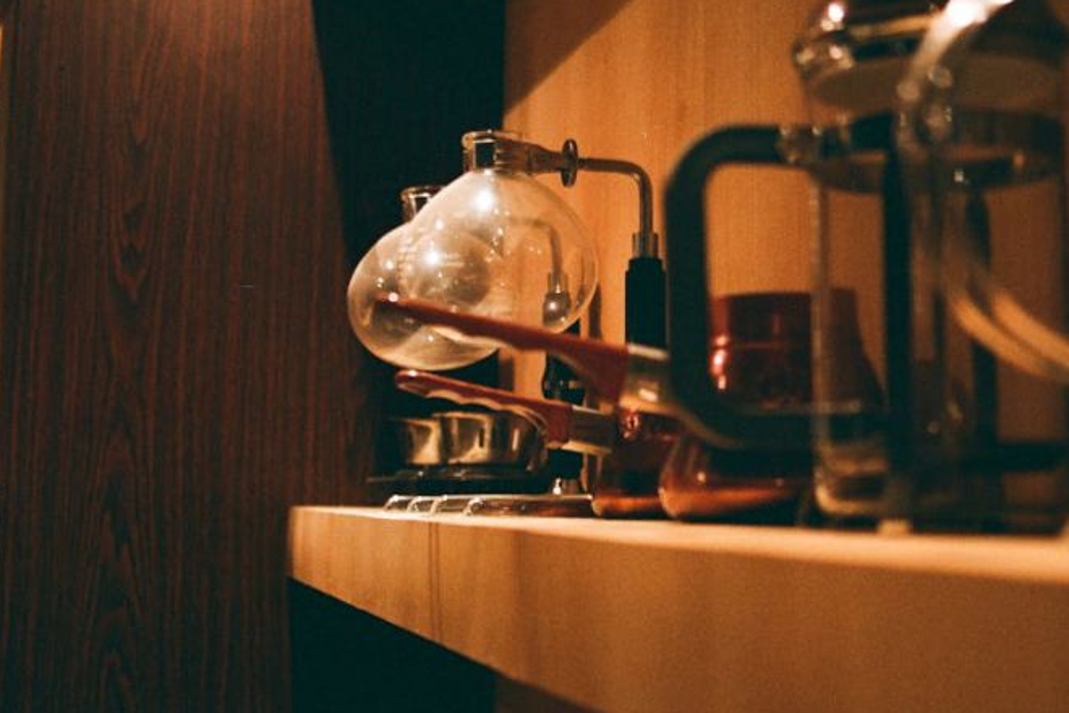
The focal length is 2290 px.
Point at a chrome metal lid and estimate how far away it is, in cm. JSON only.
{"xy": [899, 23], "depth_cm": 86.0}
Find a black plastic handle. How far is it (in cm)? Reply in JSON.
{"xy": [697, 294], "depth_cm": 92.3}
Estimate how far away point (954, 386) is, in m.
0.87
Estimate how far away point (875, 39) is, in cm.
86.4
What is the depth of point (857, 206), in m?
0.91
